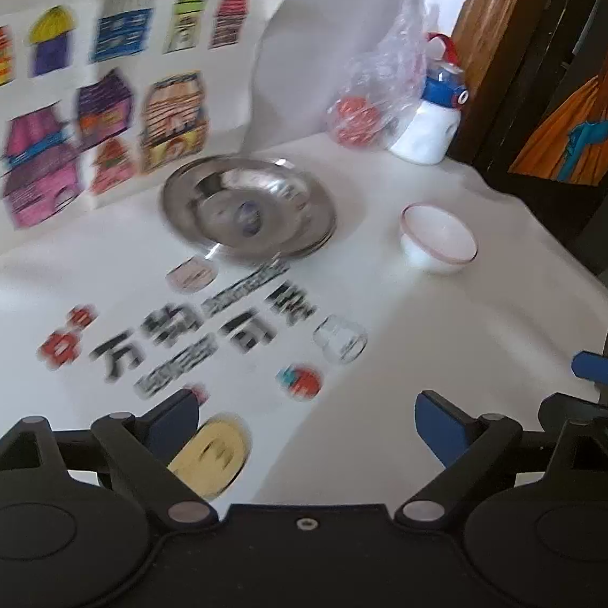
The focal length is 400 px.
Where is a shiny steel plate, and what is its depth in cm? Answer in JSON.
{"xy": [241, 208], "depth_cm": 39.0}
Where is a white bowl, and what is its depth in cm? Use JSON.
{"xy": [431, 254], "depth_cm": 37.3}
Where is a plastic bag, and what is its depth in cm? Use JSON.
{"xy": [384, 83], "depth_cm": 46.4}
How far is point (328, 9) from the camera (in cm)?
39.6
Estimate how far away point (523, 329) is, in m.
0.38
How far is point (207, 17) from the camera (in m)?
0.30
